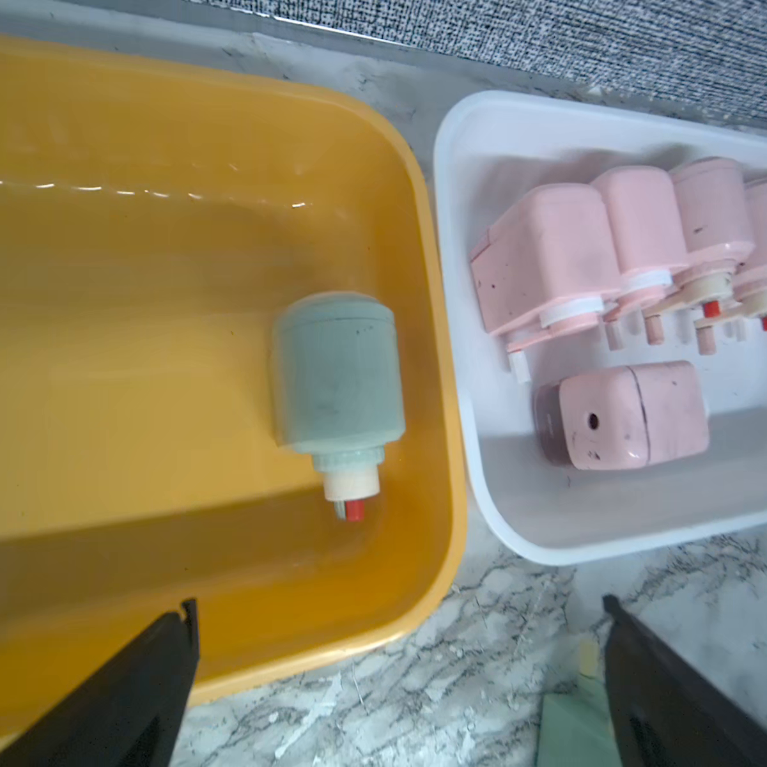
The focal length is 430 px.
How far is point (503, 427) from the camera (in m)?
0.289
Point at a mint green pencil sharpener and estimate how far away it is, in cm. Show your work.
Location: (335, 378)
Edge pixels: (329, 292), (349, 520)
Size in the image = sqrt((349 - 329)^2 + (520 - 292)^2) = 229 px
Actual size: about 9.5 cm
Depth = focal length * actual size / size in the image = 430 * 9.5 / 229 = 17.8 cm
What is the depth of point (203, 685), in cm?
15.9
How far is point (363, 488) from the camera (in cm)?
19.0
